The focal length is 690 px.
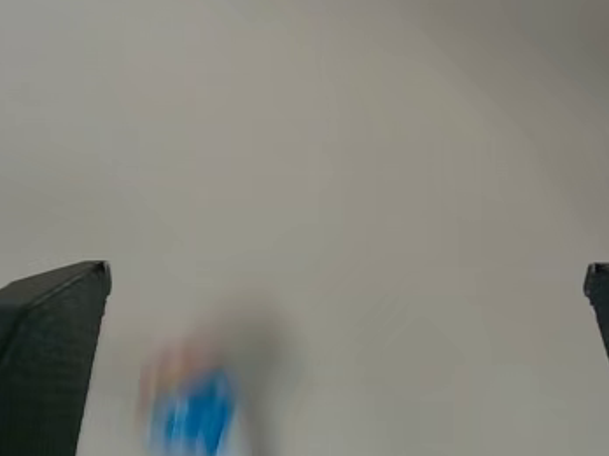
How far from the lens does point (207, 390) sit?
0.184 metres

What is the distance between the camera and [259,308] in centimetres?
19.9

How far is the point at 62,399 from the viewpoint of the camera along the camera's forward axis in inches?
3.27

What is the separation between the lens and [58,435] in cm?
8.2

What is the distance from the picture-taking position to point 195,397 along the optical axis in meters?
0.181
